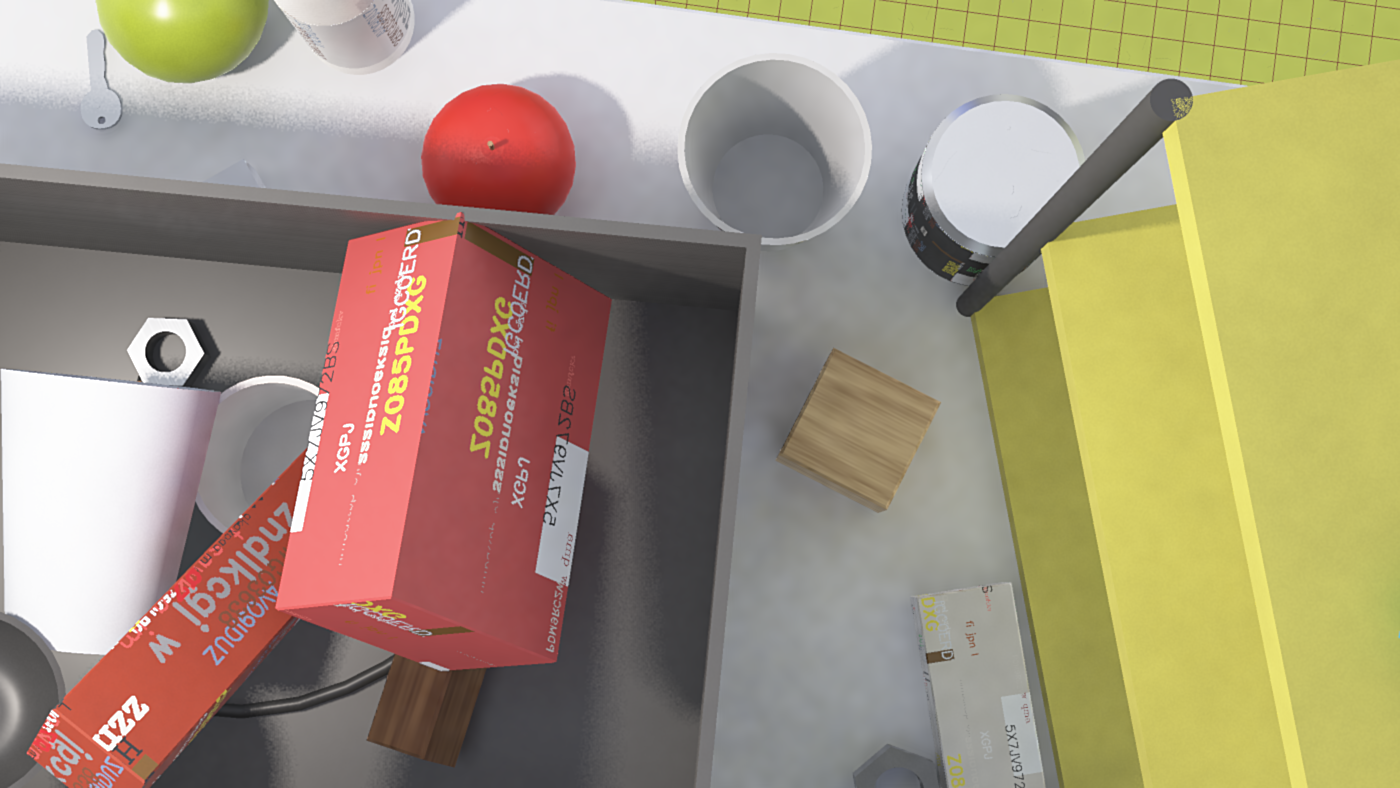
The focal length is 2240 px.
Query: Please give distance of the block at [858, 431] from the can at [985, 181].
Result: approximately 13.2 centimeters
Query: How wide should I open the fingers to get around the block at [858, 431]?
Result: approximately 5.7 centimeters
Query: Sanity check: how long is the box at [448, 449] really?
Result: approximately 17.6 centimeters
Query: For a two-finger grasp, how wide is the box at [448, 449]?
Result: approximately 11.2 centimeters
